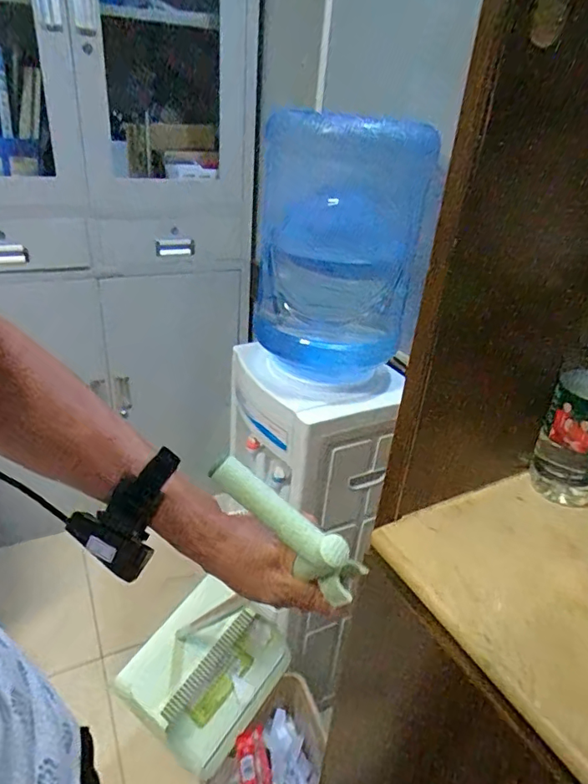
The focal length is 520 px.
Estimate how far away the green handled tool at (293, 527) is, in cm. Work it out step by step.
Edges: (210, 472), (350, 591)
Physical span across the line of sight ≈ 13.6 cm
Apparent span = √((350 − 210)² + (591 − 472)²) = 184 px
Distance = focal length × physical span ÷ apparent span = 520 × 13.6 ÷ 184 = 38.4 cm
